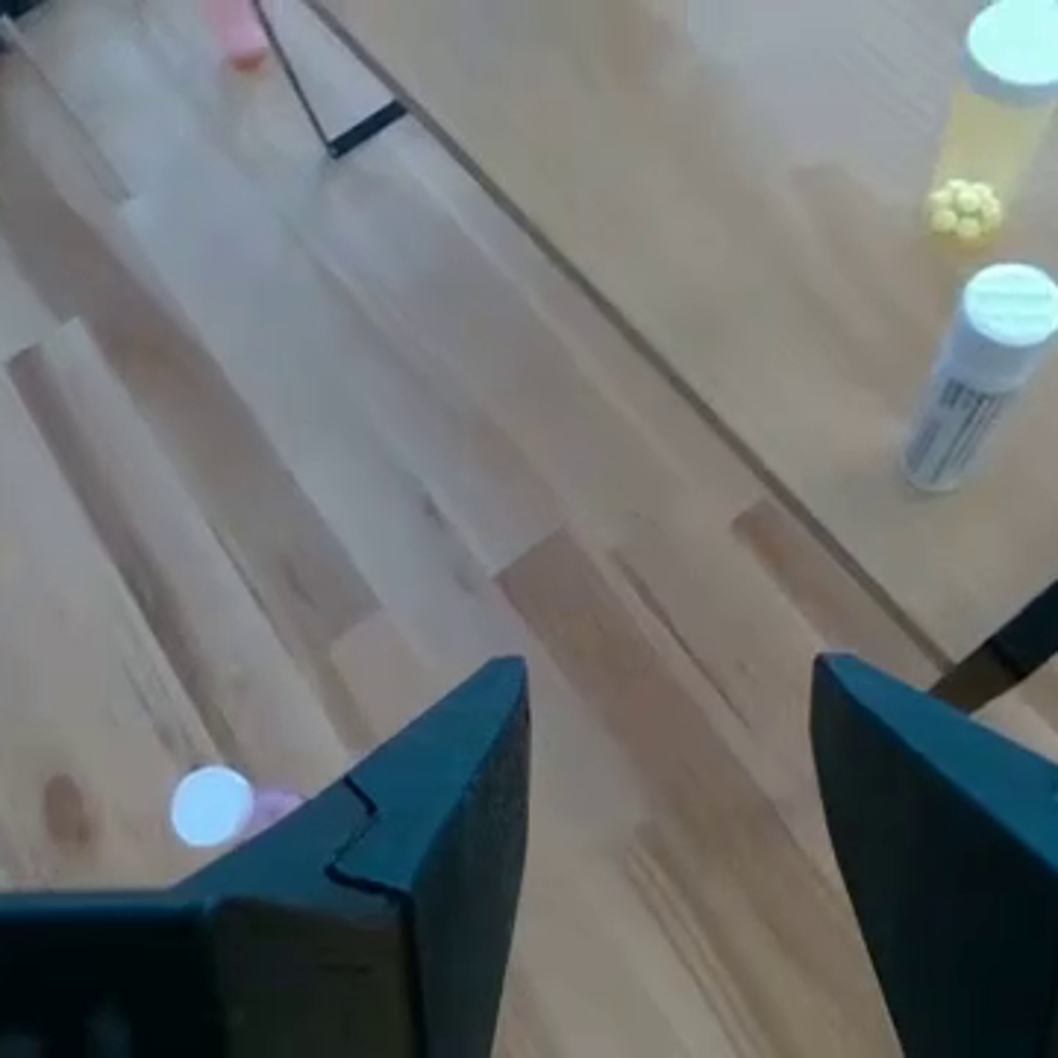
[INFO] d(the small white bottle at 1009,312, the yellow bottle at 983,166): 4 inches
